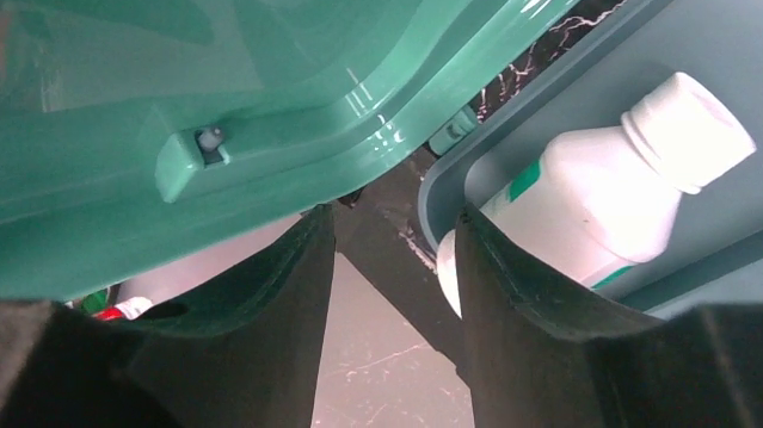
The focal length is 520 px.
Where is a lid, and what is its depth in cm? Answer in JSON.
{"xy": [688, 136], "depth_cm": 13.3}
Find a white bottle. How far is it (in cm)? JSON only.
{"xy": [583, 210], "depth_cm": 14.6}
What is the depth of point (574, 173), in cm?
14.8
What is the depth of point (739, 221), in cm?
16.0
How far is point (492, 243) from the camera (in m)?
0.109
